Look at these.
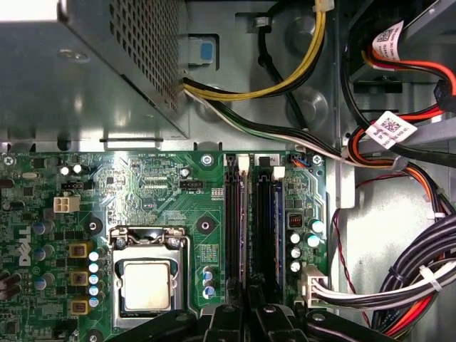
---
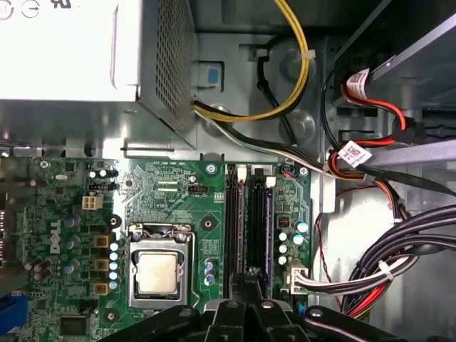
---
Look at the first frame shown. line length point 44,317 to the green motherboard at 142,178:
11.4 centimetres
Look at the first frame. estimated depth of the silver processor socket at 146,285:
18.2 centimetres
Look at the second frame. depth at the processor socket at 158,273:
21.8 centimetres
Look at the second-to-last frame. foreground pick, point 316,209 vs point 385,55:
point 385,55
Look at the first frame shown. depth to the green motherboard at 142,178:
18.9 centimetres
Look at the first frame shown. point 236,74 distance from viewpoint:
20.1 centimetres
